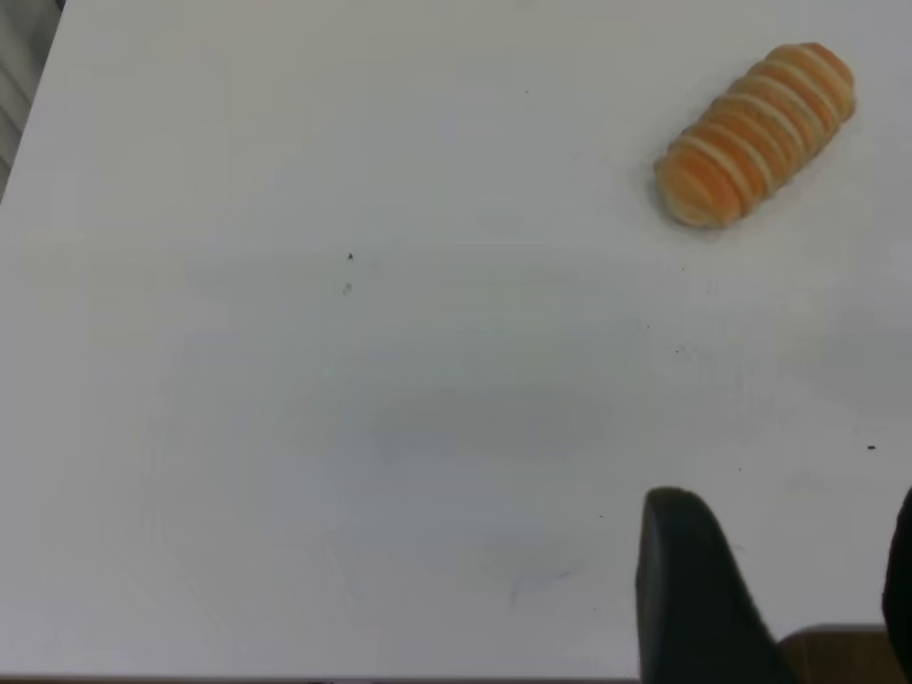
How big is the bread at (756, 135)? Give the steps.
Real size: about 14.2 cm
Edges: (671, 214), (839, 59)
Size in pixels = sqrt((839 - 671)^2 + (214 - 59)^2) = 229 px
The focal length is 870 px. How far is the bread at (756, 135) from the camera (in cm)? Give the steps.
Depth = focal length * real size / size in pixels = 870 * 14.2 / 229 = 53.9 cm
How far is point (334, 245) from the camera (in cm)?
51.1
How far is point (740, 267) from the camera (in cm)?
49.7
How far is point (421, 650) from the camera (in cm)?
40.6
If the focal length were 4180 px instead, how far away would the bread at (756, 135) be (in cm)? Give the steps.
Depth = focal length * real size / size in pixels = 4180 * 14.2 / 229 = 259.2 cm
